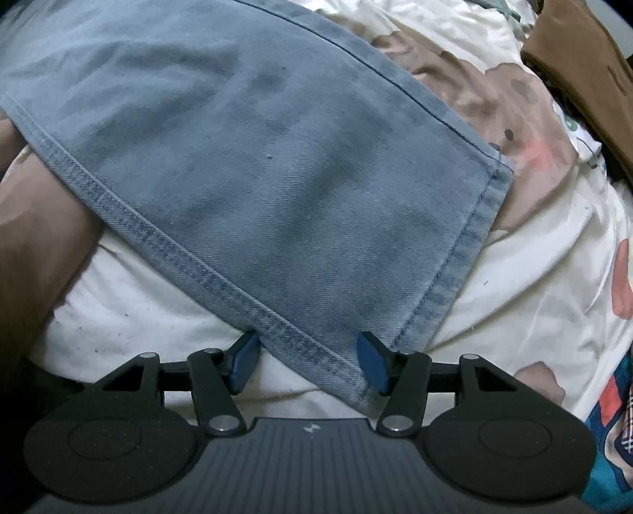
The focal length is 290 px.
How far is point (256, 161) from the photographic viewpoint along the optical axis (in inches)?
5.94

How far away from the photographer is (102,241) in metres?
0.143

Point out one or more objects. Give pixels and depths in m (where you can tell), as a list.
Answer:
- bear-print sheet (514, 277): 0.162 m
- brown garment (574, 71)

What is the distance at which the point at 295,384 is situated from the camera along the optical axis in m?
0.145

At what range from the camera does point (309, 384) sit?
0.147m

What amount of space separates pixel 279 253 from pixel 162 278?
67mm

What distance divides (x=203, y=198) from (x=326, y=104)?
95 millimetres

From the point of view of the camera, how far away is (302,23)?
6.42 inches

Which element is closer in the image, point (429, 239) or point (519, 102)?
point (429, 239)

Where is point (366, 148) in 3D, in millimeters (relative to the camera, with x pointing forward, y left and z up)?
(161, -34, 73)

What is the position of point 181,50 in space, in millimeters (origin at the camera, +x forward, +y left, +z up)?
(146, 91, 155)

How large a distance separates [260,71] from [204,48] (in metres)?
0.050

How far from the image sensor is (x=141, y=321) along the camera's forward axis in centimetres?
14.0

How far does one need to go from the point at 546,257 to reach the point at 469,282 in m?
0.082

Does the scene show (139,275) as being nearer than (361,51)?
Yes

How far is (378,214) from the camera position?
15.7 centimetres

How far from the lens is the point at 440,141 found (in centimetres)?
16.9
